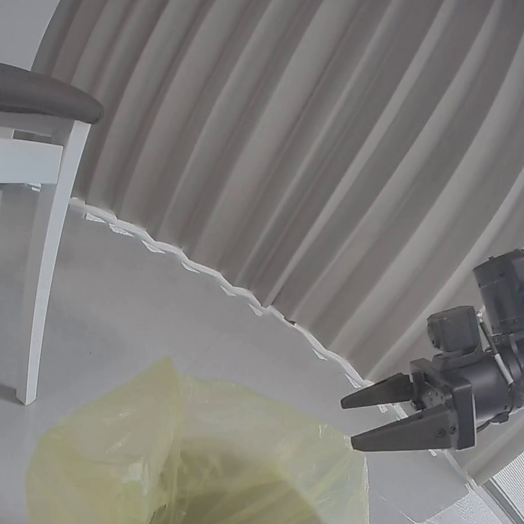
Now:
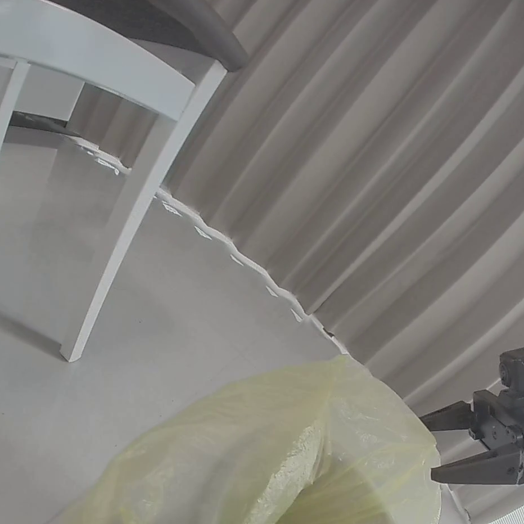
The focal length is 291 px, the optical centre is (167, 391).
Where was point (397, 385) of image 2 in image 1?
[361, 360]
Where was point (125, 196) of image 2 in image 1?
[35, 256]
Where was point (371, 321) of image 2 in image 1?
[330, 301]
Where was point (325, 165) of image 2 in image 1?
[256, 160]
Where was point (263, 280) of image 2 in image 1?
[217, 282]
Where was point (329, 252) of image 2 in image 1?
[275, 244]
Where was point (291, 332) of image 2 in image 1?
[250, 329]
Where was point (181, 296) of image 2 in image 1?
[132, 318]
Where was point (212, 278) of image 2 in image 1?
[163, 292]
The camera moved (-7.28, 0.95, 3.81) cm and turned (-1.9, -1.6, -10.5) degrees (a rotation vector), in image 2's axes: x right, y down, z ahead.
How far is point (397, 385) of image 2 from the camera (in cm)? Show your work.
Match in image 1: (361, 360)
Lens distortion: too large to triangulate
Depth by eye ≈ 112.0 cm
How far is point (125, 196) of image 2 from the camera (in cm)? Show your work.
Match in image 1: (35, 256)
Lens distortion: too large to triangulate
Depth by eye ≈ 27.6 cm
